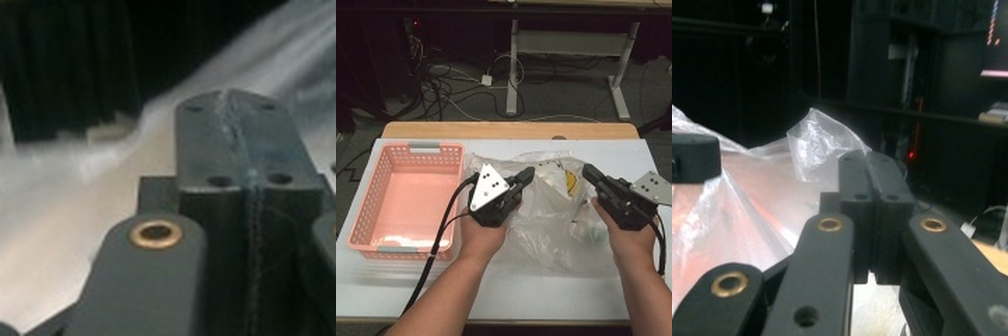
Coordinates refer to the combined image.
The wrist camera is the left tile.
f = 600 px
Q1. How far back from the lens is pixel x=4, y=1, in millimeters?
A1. 1194 millimeters or so.

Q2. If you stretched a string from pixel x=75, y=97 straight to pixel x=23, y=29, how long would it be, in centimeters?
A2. About 25.5 centimeters.

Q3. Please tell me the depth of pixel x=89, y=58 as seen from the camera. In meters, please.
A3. Maybe 1.759 meters.

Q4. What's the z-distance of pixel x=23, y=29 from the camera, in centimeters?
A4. That's 166.8 centimeters.

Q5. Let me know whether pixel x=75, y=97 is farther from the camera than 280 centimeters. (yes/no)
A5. no

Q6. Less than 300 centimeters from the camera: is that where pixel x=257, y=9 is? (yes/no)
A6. yes

